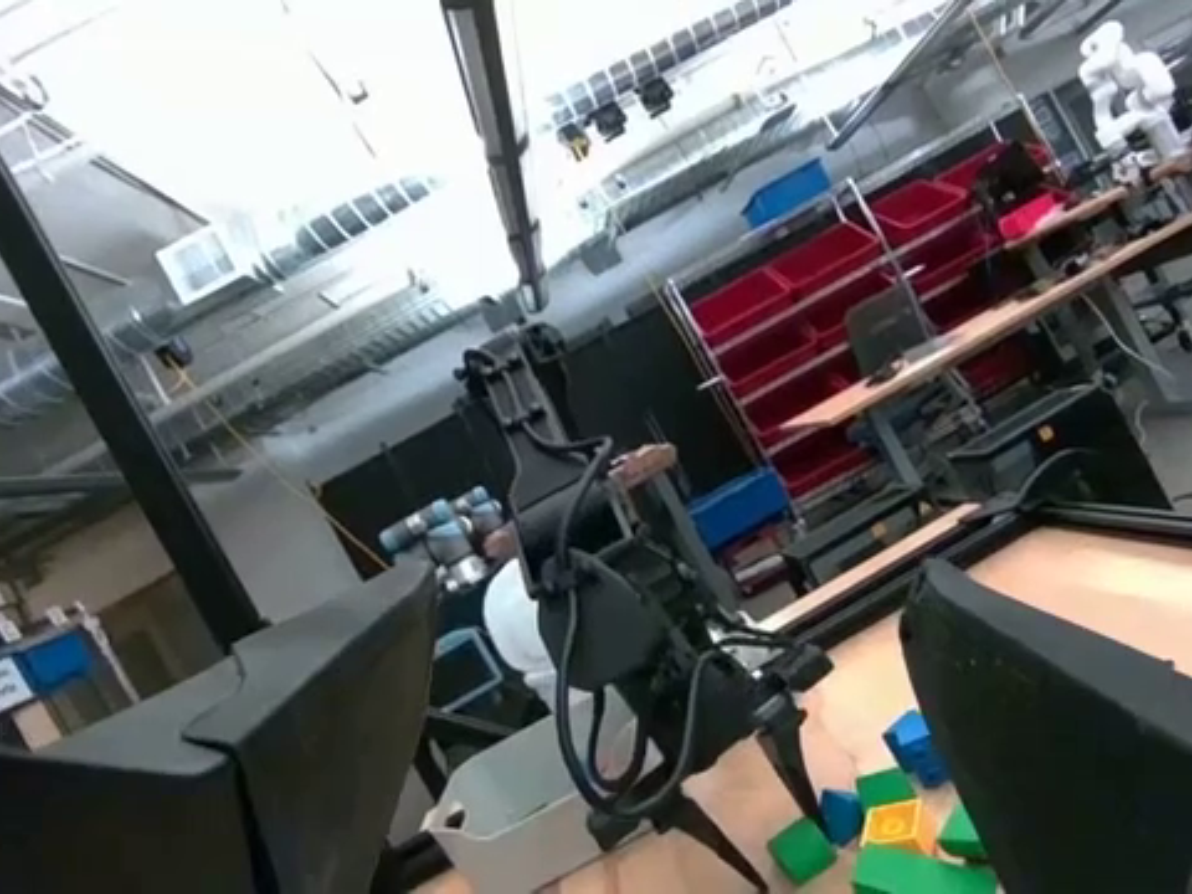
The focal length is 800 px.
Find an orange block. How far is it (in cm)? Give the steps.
Pixel: (900, 828)
Endpoints: (865, 828), (932, 828)
Size in pixels = 932 - 865 = 67 px
Physical size ~ 3.5 cm
Depth = focal length * physical size / size in pixels = 800 * 3.5 / 67 = 41.8 cm
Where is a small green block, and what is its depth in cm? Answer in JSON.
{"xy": [800, 848], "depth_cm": 47.8}
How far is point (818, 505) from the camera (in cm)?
385.2
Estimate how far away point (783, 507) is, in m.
3.750
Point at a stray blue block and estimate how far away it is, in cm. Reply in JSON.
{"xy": [838, 803], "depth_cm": 49.1}
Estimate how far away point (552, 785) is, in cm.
73.7
